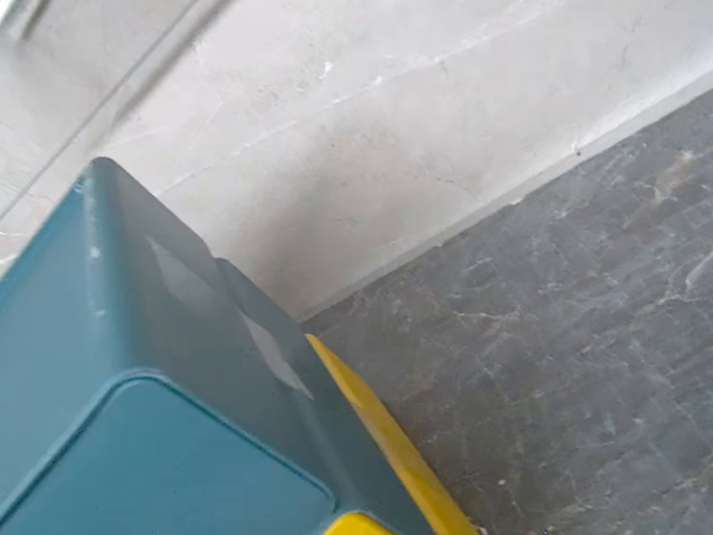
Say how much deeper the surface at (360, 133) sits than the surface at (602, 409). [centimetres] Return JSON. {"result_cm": 15.7}
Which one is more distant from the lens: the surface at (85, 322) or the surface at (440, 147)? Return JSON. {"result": "surface at (440, 147)"}
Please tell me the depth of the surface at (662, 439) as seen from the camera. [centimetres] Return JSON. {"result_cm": 26.7}
